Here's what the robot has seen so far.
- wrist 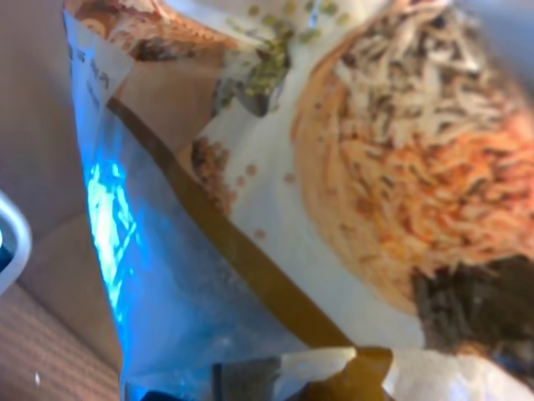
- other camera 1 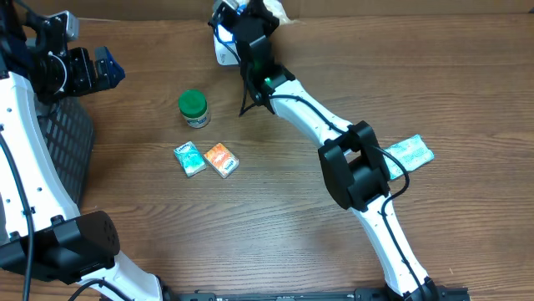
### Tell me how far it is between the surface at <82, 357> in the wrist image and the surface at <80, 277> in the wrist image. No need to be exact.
0.06 m

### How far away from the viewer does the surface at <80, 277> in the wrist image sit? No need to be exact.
0.25 m

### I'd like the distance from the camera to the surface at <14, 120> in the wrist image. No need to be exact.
0.20 m

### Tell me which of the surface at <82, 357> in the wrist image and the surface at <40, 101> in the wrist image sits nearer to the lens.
the surface at <40, 101> in the wrist image

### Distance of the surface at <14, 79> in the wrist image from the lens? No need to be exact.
0.19 m

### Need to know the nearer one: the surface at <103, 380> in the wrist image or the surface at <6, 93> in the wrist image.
the surface at <6, 93> in the wrist image

